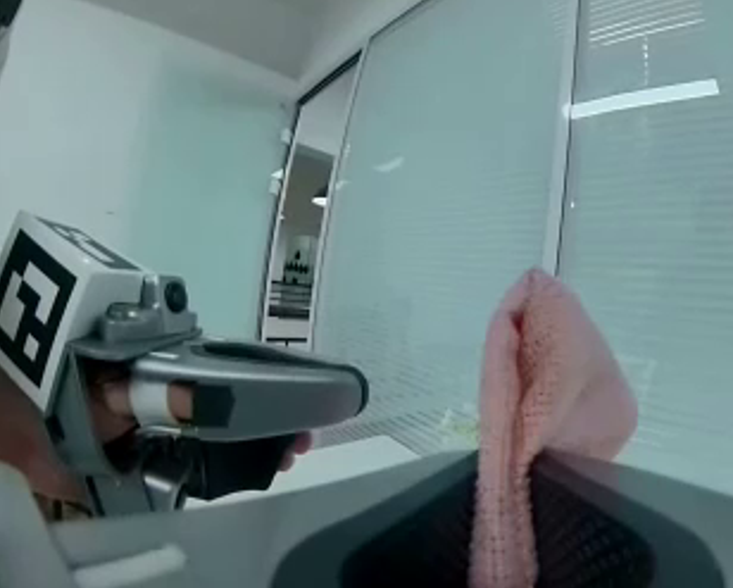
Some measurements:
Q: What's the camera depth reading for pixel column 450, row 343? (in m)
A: 0.888
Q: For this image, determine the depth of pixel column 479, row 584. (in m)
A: 0.085
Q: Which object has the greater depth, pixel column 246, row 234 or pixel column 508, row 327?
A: pixel column 246, row 234
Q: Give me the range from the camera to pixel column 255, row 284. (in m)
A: 2.308
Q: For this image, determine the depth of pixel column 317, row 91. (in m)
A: 2.013
